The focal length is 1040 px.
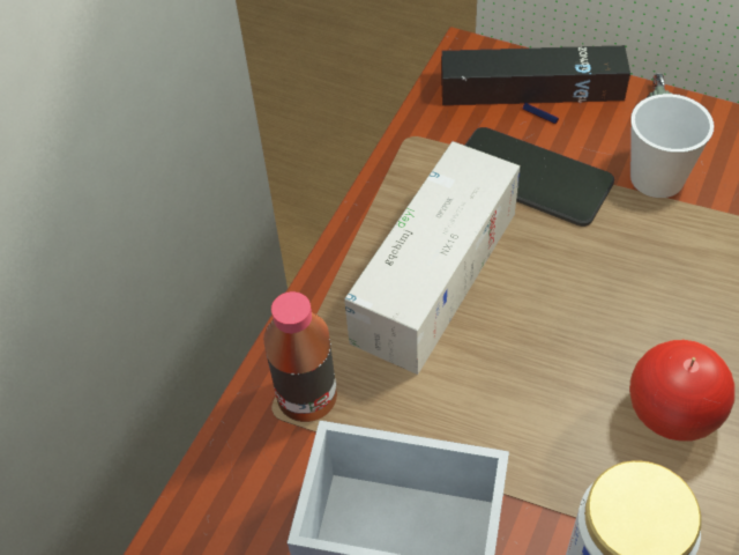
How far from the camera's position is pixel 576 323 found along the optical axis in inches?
36.93

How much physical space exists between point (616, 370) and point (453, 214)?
198 millimetres

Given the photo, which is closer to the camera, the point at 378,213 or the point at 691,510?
the point at 691,510

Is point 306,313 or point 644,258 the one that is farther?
point 644,258

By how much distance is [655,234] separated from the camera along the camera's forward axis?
0.995 m

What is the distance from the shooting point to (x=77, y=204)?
1148 millimetres

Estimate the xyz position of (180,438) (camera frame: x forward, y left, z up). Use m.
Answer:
(1.614, 0.294, -0.251)

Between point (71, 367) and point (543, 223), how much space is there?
0.601m

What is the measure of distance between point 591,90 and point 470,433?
16.55 inches

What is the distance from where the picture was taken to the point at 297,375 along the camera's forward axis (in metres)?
0.827

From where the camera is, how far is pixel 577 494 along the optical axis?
2.755 feet

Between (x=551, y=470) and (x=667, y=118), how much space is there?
0.379 meters

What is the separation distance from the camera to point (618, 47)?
1095 mm

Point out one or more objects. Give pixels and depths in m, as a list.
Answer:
- box (432, 257): 0.900 m
- cup (671, 132): 1.022 m
- bottle (300, 359): 0.813 m

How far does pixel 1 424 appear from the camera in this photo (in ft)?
3.770

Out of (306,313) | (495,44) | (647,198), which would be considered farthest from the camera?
(495,44)

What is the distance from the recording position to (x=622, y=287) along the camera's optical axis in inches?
37.77

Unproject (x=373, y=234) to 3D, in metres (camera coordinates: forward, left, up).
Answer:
(1.010, -0.004, 0.042)
